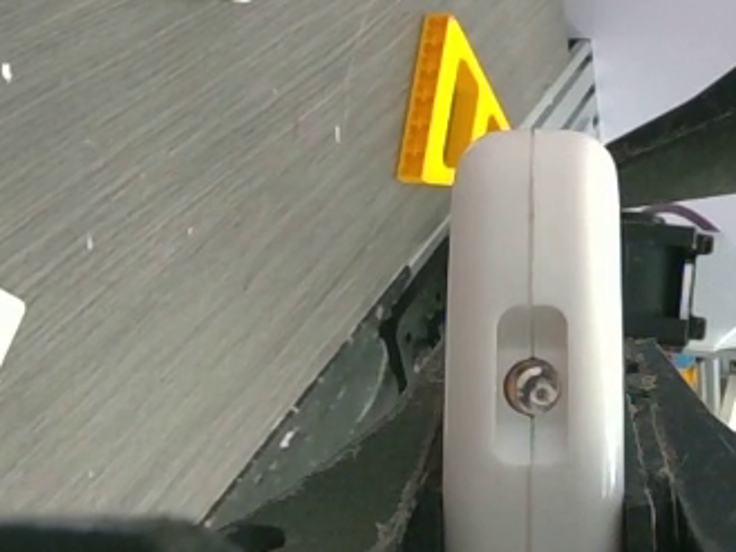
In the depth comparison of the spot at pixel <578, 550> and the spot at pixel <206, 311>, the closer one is the spot at pixel <578, 550>.
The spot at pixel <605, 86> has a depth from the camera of 83 centimetres.
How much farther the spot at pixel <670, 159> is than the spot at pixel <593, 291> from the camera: 12 centimetres.
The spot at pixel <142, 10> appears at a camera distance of 35 centimetres.
